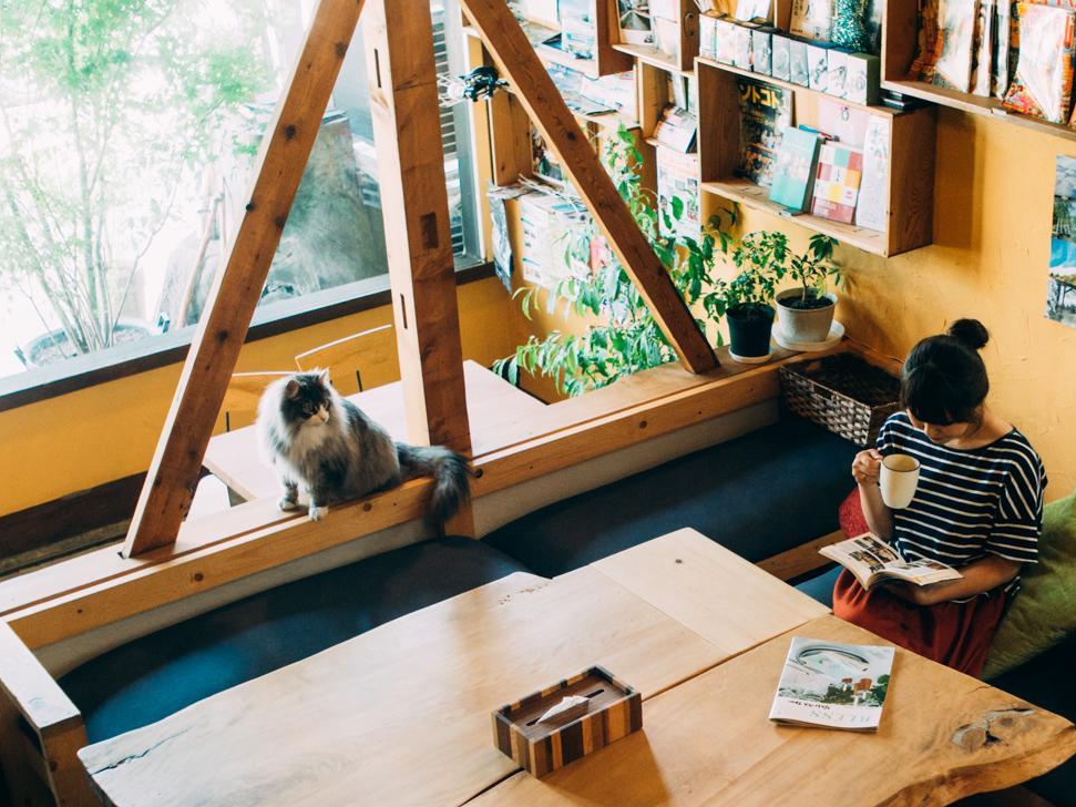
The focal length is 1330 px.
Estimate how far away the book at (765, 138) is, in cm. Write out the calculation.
Edges: (763, 82), (763, 186)
Physical size ≈ 32.1 cm
Size in the image = 186 − 82 = 104 px
Depth = focal length × physical size ÷ size in the image = 1330 × 32.1 ÷ 104 = 410.5 cm
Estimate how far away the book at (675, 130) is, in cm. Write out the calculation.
Edges: (657, 123), (696, 137)
Physical size ≈ 13.6 cm
Size in the image = √((696 − 657)² + (137 − 123)²) = 41 px
Depth = focal length × physical size ÷ size in the image = 1330 × 13.6 ÷ 41 = 441.2 cm
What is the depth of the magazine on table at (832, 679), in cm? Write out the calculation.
Edges: (778, 679), (888, 691)
Physical size ≈ 19.9 cm
Size in the image = √((888 − 778)² + (691 − 679)²) = 111 px
Depth = focal length × physical size ÷ size in the image = 1330 × 19.9 ÷ 111 = 238.4 cm
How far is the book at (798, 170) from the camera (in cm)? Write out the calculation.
Edges: (802, 127), (785, 211)
Physical size ≈ 24.9 cm
Size in the image = √((802 − 785)² + (211 − 127)²) = 86 px
Depth = focal length × physical size ÷ size in the image = 1330 × 24.9 ÷ 86 = 385.1 cm
